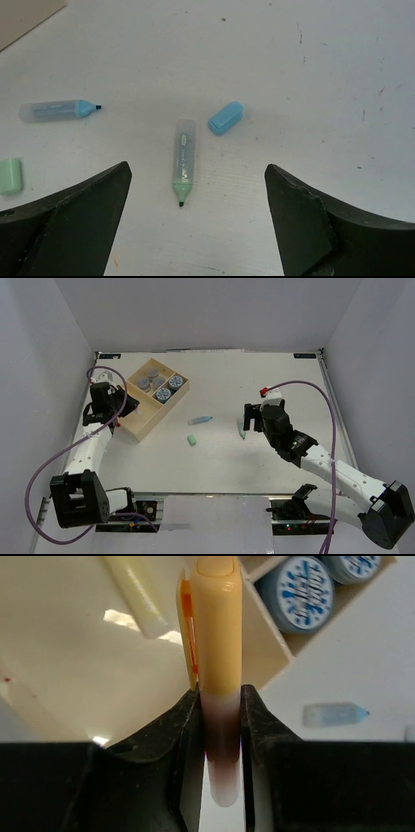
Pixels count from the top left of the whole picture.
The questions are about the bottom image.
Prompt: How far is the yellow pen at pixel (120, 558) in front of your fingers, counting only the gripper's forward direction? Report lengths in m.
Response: 0.124 metres

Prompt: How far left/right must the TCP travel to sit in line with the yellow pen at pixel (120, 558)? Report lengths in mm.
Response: 82 millimetres left

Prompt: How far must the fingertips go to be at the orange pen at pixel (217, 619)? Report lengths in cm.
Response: 6.8 centimetres

